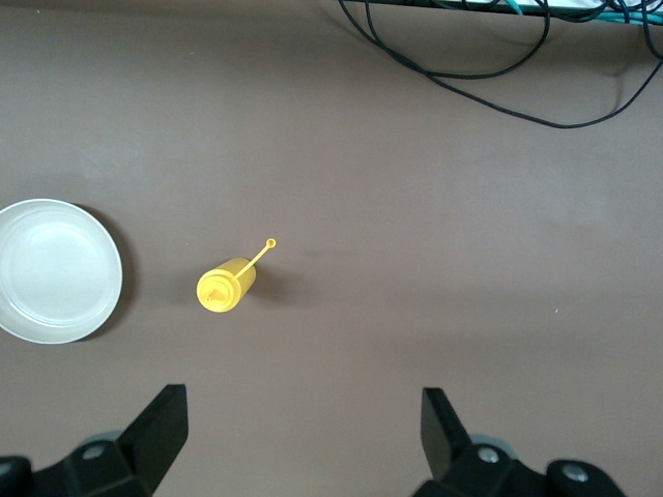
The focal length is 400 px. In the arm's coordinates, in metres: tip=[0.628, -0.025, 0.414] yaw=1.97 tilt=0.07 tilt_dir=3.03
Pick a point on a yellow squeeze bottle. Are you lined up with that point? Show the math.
Yellow squeeze bottle: pixel (224, 285)
Spot straight below the gripper: (314, 275)
Gap right in the picture: about -0.096 m
Gap up in the picture: about 0.008 m, ignoring height (the point only appears below the landing spot because of the viewpoint)
Picture right, in the arm's axes = (cos(yaw), sin(yaw)) = (cos(1.97), sin(1.97)) = (-0.389, 0.921)
Picture up, in the arm's axes = (-sin(yaw), cos(yaw)) = (-0.921, -0.389)
Move = gap right * picture right + gap up * picture up = -0.096 * (-0.389, 0.921) + 0.008 * (-0.921, -0.389) = (0.030, -0.092) m
New position = tip + move = (0.628, -0.025) + (0.030, -0.092) = (0.658, -0.117) m
Distance to move = sqrt(0.030^2 + (-0.092)^2) = 0.097 m
Lined up (within 0.02 m)? 0.097 >= 0.02, so no
